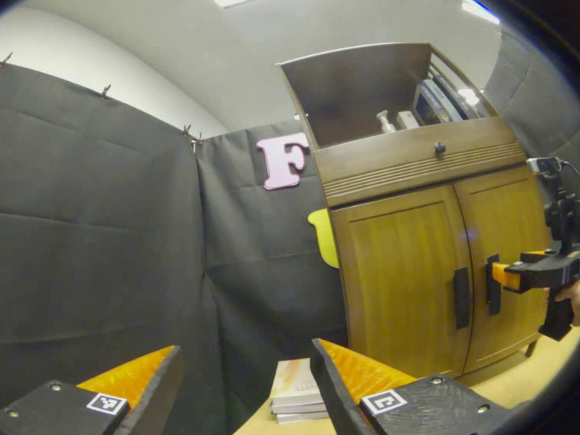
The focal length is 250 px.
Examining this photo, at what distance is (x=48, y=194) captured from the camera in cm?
37.8

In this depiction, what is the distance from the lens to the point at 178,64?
3.831 ft

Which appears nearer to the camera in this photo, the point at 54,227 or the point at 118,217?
the point at 54,227

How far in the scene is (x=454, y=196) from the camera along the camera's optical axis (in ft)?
1.180

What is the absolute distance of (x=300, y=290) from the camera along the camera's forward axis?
767 mm

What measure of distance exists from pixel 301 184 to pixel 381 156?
1.451ft

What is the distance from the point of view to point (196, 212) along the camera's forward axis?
86.9cm

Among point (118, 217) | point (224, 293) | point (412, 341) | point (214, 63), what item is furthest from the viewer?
point (214, 63)

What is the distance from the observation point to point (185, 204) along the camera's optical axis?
847mm

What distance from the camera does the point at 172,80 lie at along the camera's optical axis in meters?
1.292

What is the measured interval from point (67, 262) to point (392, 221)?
2.287ft

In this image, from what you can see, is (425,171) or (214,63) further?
(214,63)

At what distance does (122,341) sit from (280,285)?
0.524m

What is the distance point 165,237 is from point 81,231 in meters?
0.290

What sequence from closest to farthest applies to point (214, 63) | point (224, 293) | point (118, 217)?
1. point (118, 217)
2. point (224, 293)
3. point (214, 63)

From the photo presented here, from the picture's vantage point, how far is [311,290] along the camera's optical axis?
0.764 metres

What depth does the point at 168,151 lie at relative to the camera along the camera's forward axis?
847 millimetres

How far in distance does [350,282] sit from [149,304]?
0.556m

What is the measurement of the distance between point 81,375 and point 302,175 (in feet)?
3.131

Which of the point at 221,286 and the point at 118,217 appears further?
the point at 221,286

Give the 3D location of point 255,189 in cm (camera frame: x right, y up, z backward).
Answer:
(-11.7, 11.0, -83.4)

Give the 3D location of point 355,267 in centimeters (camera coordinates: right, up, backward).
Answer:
(10.5, -8.8, -37.1)

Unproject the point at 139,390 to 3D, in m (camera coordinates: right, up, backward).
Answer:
(-0.057, -0.081, -0.061)
